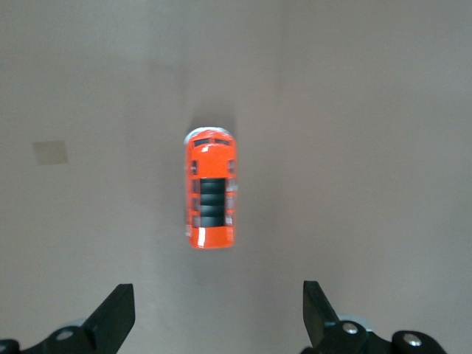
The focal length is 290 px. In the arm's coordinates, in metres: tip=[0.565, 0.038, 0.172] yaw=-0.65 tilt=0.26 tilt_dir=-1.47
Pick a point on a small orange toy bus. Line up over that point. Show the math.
Small orange toy bus: pixel (210, 145)
Spot straight below the gripper: (204, 209)
Error right in the picture: about 0.008 m
Error up in the picture: about 0.062 m
Picture right, in the arm's axes = (cos(yaw), sin(yaw)) = (cos(-0.65), sin(-0.65)) = (0.796, -0.605)
Picture up, in the arm's axes = (-sin(yaw), cos(yaw)) = (0.605, 0.796)
Move = error right * picture right + error up * picture up = 0.008 * (0.796, -0.605) + 0.062 * (0.605, 0.796) = (0.044, 0.045) m
Goal = tip + move = (0.565, 0.038) + (0.044, 0.045) = (0.609, 0.083) m
Length of the move = sqrt(0.044^2 + 0.045^2) = 0.063 m
Lined up already (within 0.02 m)? 0.063 >= 0.02, so no
